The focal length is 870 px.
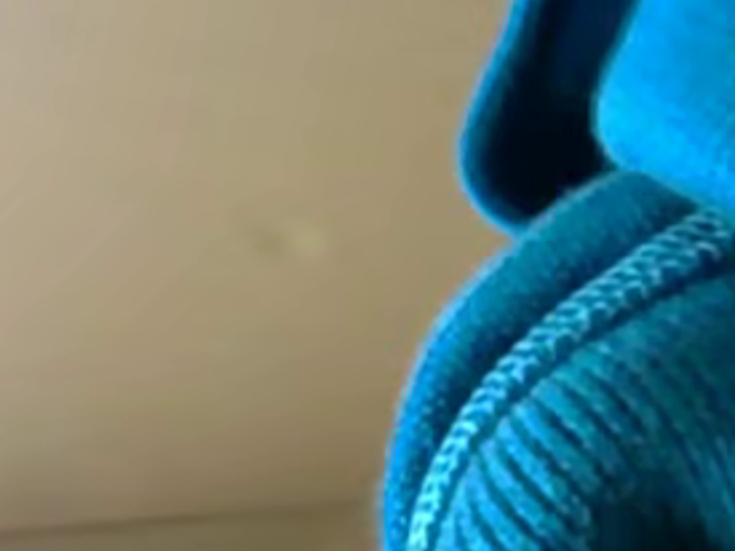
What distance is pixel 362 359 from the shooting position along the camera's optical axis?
1.329 ft

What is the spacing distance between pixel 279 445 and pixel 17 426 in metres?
0.110

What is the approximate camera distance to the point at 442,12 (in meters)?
0.290

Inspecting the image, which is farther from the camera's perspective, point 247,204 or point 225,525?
point 225,525

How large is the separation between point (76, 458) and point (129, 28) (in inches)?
8.17

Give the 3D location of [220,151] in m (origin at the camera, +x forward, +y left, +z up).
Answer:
(0.316, 0.048, 0.042)

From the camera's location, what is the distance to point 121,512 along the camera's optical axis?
44.4 cm

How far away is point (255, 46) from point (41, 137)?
0.074m

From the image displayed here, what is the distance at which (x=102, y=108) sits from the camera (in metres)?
0.299

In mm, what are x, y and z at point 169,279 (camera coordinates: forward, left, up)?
(353, 72, -2)

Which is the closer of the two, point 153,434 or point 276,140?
point 276,140

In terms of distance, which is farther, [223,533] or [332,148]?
[223,533]

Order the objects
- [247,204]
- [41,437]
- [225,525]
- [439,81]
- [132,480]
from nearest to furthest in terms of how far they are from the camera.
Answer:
[439,81], [247,204], [41,437], [132,480], [225,525]

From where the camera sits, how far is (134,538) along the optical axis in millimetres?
456

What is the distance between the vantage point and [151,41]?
0.938ft

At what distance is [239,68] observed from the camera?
29.5cm

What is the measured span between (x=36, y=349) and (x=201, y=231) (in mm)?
82

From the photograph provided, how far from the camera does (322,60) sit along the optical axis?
298 mm

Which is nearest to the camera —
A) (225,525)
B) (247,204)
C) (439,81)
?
(439,81)

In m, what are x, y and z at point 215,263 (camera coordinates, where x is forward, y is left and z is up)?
(0.352, 0.056, 0.004)

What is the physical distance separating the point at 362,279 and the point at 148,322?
8.4 centimetres

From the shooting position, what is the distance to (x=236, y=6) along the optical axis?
28.1 cm

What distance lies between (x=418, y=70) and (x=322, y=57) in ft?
0.108
